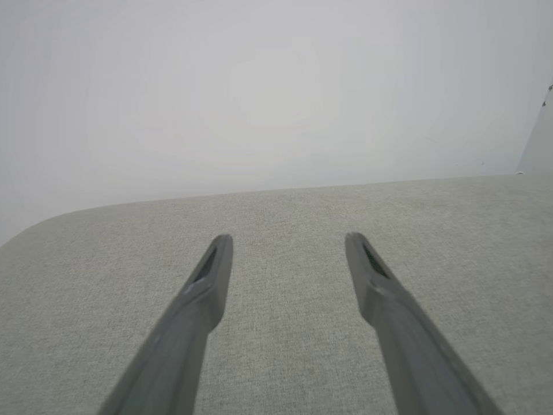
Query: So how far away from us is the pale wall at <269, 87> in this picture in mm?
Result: 519 millimetres
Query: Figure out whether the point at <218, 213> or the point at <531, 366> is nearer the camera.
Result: the point at <531, 366>
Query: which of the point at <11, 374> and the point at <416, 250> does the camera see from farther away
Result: the point at <416, 250>
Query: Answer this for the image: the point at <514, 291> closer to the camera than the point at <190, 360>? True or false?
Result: false
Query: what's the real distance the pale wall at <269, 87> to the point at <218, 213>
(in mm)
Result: 272 millimetres
